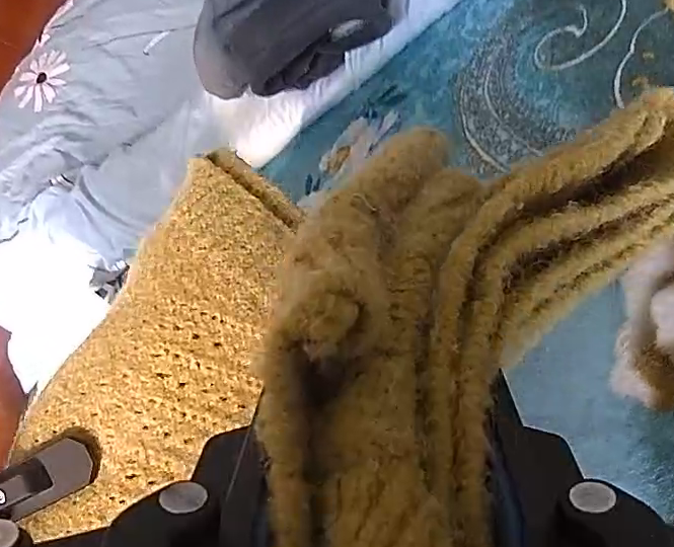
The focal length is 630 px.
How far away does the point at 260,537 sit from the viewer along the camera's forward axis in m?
0.080

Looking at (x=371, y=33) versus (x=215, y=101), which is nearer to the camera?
(x=371, y=33)

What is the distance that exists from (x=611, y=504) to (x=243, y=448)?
2.12 inches

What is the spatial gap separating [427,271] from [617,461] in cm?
17.5

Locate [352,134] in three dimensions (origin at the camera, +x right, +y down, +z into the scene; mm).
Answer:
(12, -119, 524)

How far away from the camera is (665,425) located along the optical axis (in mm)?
221

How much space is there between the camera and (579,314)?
0.278m

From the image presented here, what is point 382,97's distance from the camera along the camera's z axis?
0.512 meters

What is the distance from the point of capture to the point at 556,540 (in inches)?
2.92

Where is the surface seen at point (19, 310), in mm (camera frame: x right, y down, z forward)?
(-530, 69, 945)

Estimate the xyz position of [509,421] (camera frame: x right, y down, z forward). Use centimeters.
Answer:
(2.7, 2.4, 9.5)

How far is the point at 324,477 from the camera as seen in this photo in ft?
0.294

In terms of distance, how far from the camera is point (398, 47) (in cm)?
50.9

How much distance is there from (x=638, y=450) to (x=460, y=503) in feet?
0.578

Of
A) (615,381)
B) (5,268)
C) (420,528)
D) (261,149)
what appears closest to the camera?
(420,528)

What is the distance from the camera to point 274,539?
0.084m

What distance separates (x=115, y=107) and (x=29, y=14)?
2.337 feet

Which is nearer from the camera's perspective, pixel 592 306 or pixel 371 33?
pixel 592 306

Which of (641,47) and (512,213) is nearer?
(512,213)

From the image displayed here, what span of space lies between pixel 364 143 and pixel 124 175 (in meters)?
0.369

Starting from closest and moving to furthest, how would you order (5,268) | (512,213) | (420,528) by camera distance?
(420,528) < (512,213) < (5,268)

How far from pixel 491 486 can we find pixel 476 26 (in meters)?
0.426

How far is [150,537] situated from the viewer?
0.073m
